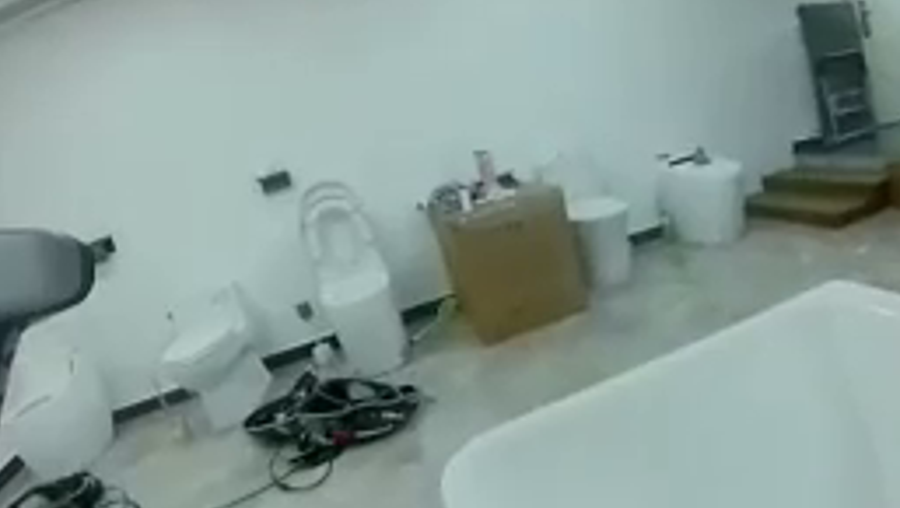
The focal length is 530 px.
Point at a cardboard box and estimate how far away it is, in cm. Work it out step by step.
Position in the image: (509, 254)
Edges: (452, 282), (574, 248)
Span in the image = √((574 - 452)² + (282 - 248)²) = 127 px
Actual span ≈ 59.5 cm
Depth = focal length · actual span / span in the image = 530 · 59.5 / 127 = 248.3 cm
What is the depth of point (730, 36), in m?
3.36
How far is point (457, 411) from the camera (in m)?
1.96
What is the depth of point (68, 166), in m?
2.35
